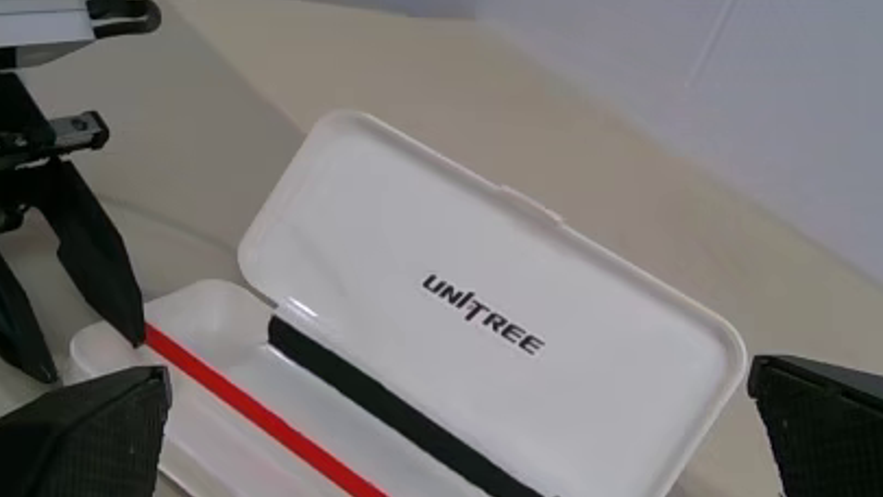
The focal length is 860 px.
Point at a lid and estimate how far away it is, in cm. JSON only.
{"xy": [559, 358], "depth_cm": 33.1}
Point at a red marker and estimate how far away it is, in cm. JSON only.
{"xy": [155, 341], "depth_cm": 33.6}
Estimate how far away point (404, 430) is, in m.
0.34
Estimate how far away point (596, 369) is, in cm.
32.7
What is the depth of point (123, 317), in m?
0.32
